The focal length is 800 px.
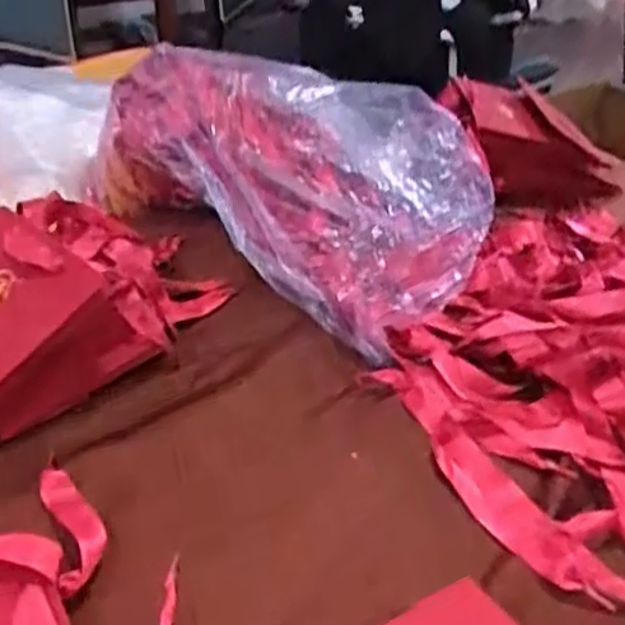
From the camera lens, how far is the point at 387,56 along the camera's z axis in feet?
4.446

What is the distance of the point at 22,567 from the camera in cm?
43.5

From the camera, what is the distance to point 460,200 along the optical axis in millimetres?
739

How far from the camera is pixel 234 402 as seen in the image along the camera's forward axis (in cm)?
58.6

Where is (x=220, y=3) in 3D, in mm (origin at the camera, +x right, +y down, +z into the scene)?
(-221, -746, 1914)

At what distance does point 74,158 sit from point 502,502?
60.4cm

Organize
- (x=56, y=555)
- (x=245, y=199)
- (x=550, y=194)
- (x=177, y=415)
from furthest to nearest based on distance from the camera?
(x=550, y=194) → (x=245, y=199) → (x=177, y=415) → (x=56, y=555)

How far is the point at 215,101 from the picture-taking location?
2.485ft

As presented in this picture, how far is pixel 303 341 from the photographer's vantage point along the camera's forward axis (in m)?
0.648

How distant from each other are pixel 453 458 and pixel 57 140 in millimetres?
605

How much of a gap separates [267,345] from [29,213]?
0.212 meters

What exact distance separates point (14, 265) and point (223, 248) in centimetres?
20.4

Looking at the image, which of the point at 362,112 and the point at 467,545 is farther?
the point at 362,112

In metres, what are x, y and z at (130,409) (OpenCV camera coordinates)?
(-0.129, 0.069, 0.565)

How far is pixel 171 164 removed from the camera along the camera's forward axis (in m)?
0.750

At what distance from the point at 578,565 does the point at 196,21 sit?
2.338 meters

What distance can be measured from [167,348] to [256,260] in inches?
4.56

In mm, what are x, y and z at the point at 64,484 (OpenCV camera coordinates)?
(-154, 106, 492)

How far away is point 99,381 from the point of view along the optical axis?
1.904 feet

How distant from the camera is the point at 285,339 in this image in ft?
2.139

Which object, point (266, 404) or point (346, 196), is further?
point (346, 196)

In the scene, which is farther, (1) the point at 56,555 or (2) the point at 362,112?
(2) the point at 362,112

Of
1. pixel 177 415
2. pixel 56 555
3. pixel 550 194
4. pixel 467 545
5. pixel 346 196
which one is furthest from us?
pixel 550 194
